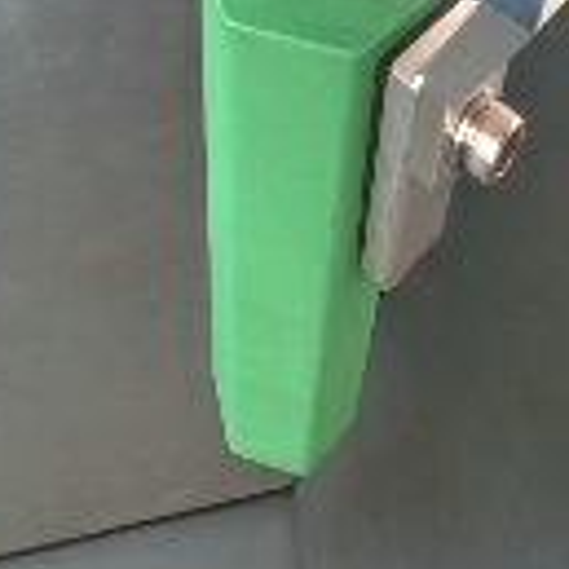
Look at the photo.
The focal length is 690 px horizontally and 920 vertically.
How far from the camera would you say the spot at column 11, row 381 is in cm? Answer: 31.2
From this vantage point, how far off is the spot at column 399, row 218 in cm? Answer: 13.9
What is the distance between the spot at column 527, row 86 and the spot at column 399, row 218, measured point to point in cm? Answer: 18.8
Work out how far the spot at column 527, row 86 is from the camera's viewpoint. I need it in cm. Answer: 29.9
